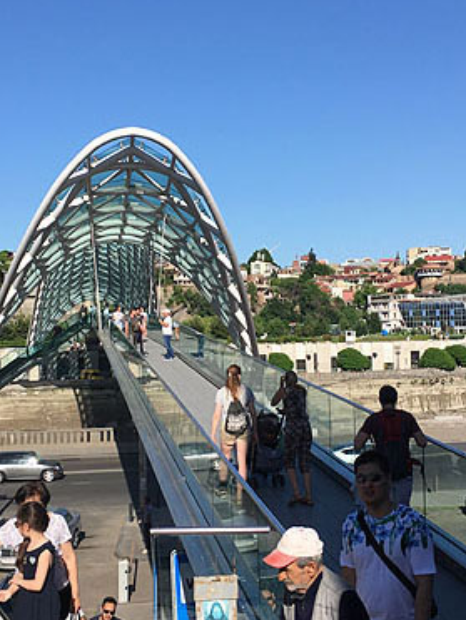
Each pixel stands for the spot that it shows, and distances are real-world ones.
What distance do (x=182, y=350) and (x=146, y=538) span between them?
515 cm

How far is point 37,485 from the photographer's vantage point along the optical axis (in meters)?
6.71

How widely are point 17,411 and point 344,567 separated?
43.4 meters

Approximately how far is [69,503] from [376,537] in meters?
23.1

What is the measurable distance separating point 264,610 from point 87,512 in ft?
69.1

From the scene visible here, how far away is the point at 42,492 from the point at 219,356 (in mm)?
12145

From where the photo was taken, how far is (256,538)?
17.3ft

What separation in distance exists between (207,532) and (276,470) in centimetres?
539

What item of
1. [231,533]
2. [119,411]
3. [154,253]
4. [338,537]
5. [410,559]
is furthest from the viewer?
[154,253]

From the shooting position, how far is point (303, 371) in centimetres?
7191

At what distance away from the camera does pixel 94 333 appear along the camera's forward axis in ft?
185

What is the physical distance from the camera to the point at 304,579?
3899mm

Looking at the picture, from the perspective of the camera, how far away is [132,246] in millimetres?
62194

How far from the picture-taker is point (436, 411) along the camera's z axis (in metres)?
60.1

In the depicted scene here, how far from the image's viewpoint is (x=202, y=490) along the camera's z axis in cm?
858

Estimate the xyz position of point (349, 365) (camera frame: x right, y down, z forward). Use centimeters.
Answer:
(949, 446, 7125)

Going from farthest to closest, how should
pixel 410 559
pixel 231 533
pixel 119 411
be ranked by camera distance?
pixel 119 411 > pixel 231 533 > pixel 410 559

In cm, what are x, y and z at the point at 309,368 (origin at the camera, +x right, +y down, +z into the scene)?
(677, 514, 7737)

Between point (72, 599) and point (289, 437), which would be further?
point (289, 437)

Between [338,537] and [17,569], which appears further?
[338,537]

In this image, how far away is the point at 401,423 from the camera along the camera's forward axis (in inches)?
309

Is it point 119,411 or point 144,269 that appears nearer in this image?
point 119,411

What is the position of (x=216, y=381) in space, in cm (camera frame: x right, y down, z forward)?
(-35, 149, 1823)
